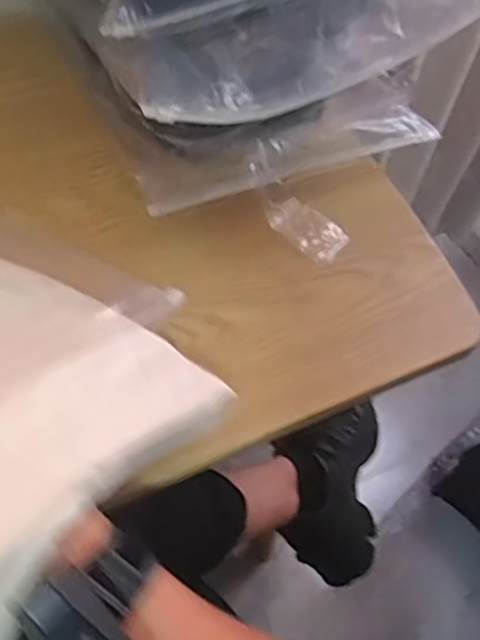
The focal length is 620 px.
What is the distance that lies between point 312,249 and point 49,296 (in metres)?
0.240

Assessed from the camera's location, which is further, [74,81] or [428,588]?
[428,588]

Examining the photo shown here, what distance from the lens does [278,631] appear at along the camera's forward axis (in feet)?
3.713

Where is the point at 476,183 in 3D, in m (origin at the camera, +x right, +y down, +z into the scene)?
(0.527, -0.303, 1.412)

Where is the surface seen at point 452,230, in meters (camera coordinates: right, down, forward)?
(0.519, -0.220, 1.546)

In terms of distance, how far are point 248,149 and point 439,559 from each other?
90.7 cm

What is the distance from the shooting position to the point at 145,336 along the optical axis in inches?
17.25

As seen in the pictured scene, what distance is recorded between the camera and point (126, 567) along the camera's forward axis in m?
0.321

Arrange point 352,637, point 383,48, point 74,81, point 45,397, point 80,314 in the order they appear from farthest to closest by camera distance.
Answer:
point 352,637
point 74,81
point 383,48
point 80,314
point 45,397

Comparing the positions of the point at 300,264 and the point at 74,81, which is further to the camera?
the point at 74,81

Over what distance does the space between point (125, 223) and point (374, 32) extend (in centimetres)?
26.2

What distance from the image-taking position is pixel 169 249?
0.542 m

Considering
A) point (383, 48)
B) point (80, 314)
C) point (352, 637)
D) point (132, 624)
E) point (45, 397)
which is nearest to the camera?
point (132, 624)

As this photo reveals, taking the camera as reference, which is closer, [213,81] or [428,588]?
[213,81]

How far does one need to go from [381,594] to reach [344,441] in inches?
21.34

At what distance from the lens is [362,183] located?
2.034 feet

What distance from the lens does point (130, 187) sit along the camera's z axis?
56.6 centimetres

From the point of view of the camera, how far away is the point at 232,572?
3.820 ft

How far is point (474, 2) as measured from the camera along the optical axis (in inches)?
20.82

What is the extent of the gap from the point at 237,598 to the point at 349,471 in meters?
0.518

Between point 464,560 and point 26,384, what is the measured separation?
3.341 feet

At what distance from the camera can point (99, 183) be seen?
1.893 feet

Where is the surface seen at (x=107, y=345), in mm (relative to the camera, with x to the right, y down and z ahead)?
(-90, 17, 413)
